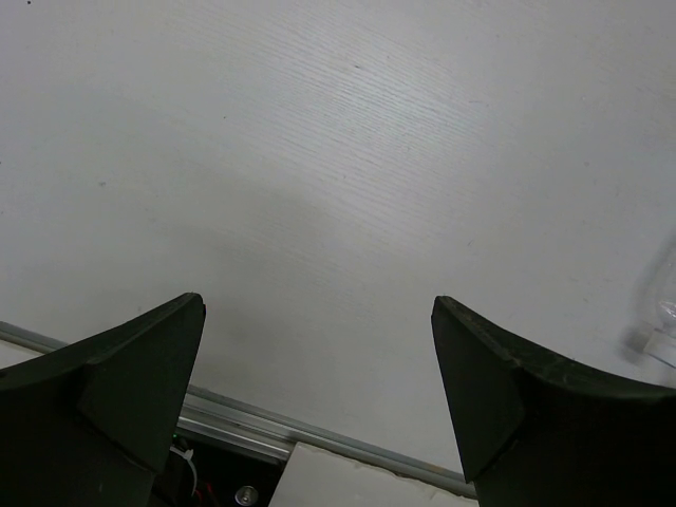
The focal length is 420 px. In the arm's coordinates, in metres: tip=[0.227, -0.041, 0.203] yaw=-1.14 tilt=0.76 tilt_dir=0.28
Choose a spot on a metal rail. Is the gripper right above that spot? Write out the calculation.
Metal rail: at (214, 416)
Going straight down, the gripper lands at: (292, 247)
Error right in the image: about -0.069 m
Error up in the image: about -0.149 m
Image right, in the arm's axes = (cos(yaw), sin(yaw)) = (cos(-1.14), sin(-1.14)) = (0.418, -0.909)
Image up, in the arm's axes = (-sin(yaw), cos(yaw)) = (0.909, 0.418)
Move = error right * image right + error up * image up = -0.069 * (0.418, -0.909) + (-0.149) * (0.909, 0.418) = (-0.164, 0.000) m
New position = tip + move = (0.227, -0.041) + (-0.164, 0.000) = (0.063, -0.041) m
Distance to move = sqrt((-0.164)^2 + 0.000^2) = 0.164 m
Lined up (within 0.02 m)? 0.164 >= 0.02, so no
